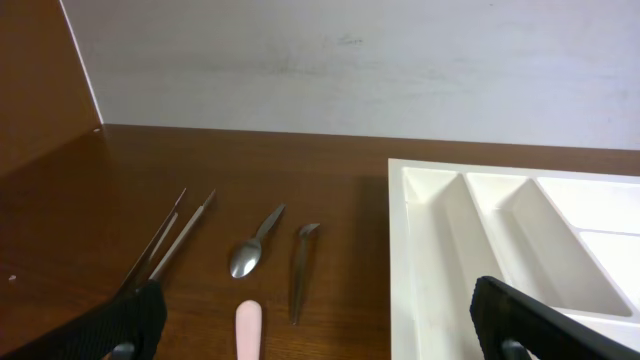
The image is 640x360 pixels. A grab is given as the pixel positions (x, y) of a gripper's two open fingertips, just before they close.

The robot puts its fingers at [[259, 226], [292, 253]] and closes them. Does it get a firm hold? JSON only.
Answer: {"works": false, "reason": "misses"}

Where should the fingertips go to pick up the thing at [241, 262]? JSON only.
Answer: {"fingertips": [[233, 246], [267, 265]]}

